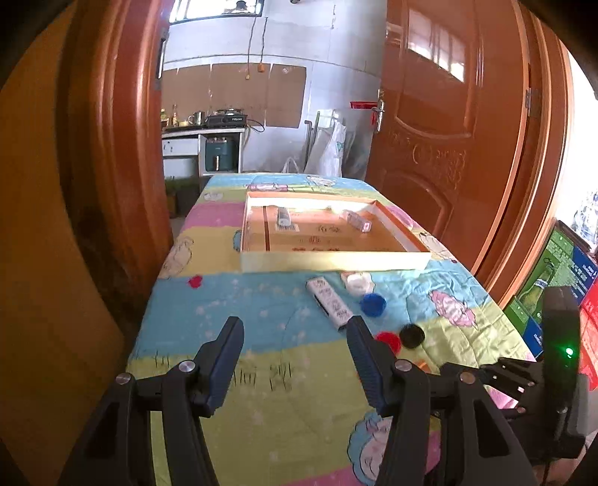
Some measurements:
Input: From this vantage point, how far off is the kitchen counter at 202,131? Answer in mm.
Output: about 1375 millimeters
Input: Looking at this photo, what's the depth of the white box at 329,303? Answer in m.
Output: about 0.258 meters
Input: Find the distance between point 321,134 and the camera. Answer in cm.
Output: about 160.4 centimeters
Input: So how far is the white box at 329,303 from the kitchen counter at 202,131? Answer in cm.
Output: about 166.3 centimeters
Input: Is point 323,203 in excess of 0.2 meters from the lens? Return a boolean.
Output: true
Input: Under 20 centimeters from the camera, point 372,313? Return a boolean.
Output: false
